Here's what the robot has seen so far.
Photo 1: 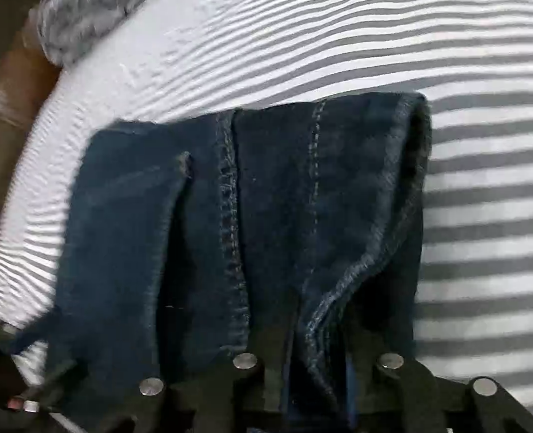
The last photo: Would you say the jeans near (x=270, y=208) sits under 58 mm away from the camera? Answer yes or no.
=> No
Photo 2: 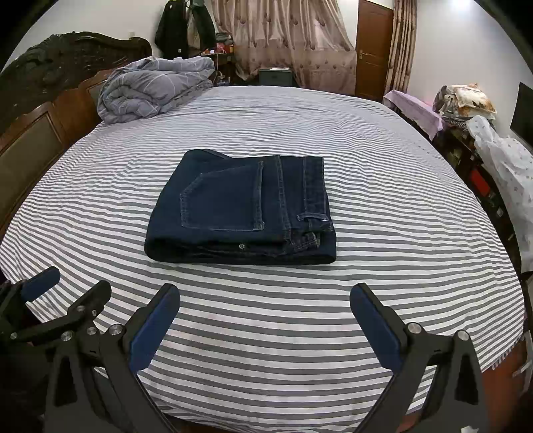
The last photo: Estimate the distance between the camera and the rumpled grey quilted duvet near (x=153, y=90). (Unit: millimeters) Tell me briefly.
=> Around 712 mm.
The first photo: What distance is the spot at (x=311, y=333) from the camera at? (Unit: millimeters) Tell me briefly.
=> Maybe 91 mm.
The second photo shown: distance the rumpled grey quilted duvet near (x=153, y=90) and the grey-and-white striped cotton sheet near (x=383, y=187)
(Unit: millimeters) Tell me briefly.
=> Approximately 1025 mm.
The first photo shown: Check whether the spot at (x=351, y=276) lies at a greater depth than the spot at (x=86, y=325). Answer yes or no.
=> No
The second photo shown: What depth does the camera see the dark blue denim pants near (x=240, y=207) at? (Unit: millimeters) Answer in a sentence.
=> That's 322 mm.
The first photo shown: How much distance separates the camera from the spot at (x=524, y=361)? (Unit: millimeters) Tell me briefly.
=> Estimated at 87 mm.
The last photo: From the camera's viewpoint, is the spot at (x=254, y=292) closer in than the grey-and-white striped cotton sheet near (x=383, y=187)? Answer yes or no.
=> Yes
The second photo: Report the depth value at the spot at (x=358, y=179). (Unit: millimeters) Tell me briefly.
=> Around 436 mm.
